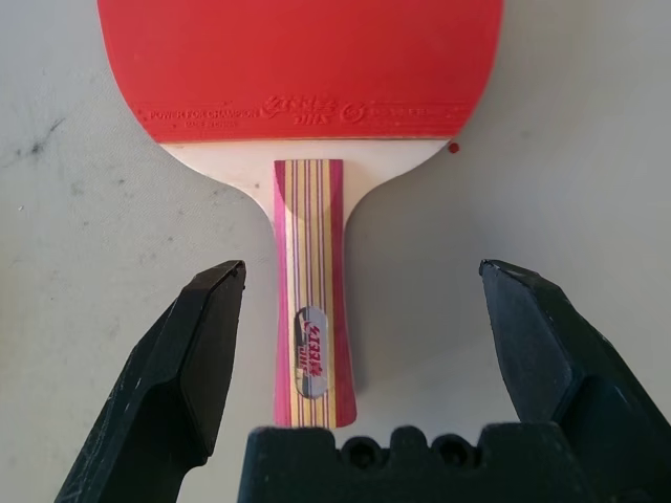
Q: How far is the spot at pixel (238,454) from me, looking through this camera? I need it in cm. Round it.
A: I'd say 17 cm.
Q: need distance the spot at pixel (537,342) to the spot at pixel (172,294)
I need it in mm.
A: It comes to 135 mm.
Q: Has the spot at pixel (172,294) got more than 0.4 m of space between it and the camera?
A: nope
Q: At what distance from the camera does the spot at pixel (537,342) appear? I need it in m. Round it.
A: It's 0.09 m away.
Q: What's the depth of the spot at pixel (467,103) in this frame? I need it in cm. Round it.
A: Roughly 14 cm.
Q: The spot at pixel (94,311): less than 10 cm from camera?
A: nope
